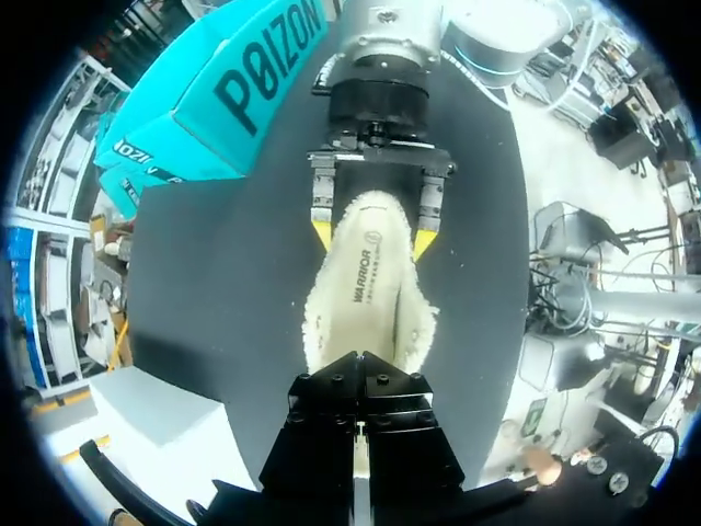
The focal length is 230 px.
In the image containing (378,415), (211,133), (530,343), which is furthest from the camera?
(530,343)

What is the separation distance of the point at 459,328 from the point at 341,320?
154 millimetres

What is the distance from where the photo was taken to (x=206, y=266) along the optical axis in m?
0.26

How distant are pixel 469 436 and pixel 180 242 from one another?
1.615 ft

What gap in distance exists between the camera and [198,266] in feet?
0.85

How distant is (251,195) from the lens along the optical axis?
26.3 cm

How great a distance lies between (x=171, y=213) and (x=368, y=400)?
1.215ft

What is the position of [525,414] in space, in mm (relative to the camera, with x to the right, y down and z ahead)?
(1012, 878, 886)

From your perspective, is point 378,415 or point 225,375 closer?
point 378,415

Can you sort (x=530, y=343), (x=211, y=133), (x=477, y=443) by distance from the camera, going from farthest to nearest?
(x=530, y=343) > (x=477, y=443) > (x=211, y=133)

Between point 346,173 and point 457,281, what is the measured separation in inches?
7.02

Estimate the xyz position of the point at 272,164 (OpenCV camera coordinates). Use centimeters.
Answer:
(-10.7, -13.2, 26.5)

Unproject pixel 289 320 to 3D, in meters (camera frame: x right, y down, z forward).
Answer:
(-0.074, 0.060, 0.250)

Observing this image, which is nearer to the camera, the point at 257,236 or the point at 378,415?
the point at 378,415

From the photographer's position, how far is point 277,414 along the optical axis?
9.49 inches

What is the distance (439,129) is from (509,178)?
0.12 meters

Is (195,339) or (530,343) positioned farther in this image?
(530,343)

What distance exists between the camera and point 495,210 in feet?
0.81

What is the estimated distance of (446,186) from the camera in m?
0.25

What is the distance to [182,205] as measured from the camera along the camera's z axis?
0.27 metres

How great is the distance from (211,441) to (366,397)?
1.054 ft

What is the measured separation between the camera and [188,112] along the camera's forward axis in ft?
0.45

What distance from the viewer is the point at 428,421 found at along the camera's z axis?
6.3cm
